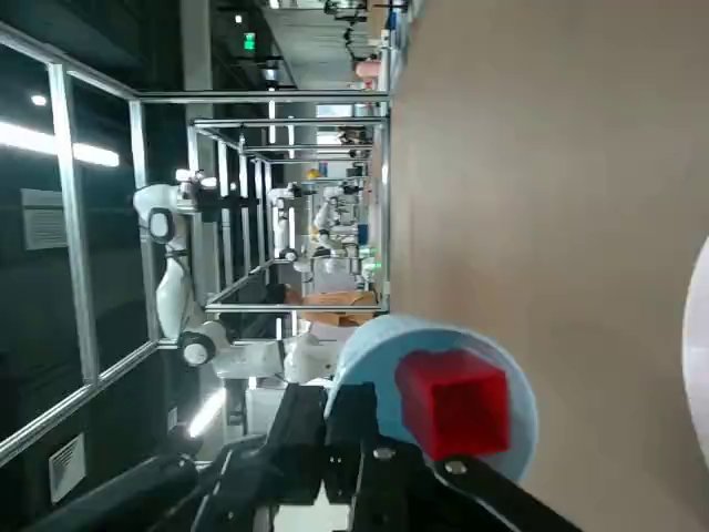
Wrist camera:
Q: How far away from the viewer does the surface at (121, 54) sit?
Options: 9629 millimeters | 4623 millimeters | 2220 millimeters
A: 4623 millimeters
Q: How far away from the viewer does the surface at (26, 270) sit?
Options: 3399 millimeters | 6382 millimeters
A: 3399 millimeters
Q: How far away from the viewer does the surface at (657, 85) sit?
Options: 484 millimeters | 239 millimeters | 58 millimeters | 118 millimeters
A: 239 millimeters
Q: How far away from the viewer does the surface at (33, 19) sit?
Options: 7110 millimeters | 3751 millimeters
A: 3751 millimeters
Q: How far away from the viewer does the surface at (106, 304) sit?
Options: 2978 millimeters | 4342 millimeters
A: 4342 millimeters
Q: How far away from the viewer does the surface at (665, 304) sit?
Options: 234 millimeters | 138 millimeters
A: 234 millimeters
